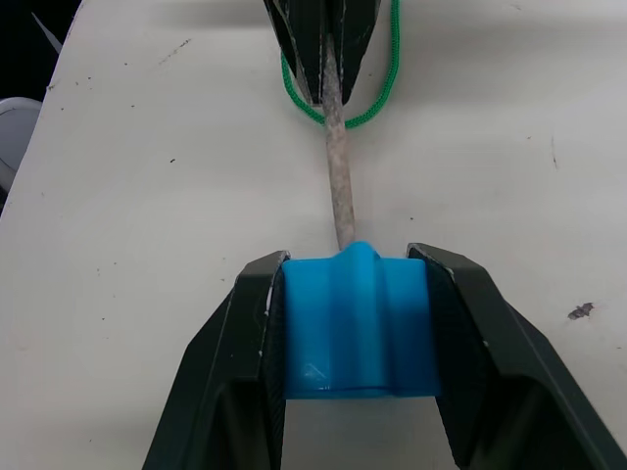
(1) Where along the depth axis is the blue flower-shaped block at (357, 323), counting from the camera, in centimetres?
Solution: 7.3
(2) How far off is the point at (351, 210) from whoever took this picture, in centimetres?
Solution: 9.6
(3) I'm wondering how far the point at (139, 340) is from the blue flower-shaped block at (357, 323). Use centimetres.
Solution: 5.9
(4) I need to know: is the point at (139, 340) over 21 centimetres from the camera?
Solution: Nope.
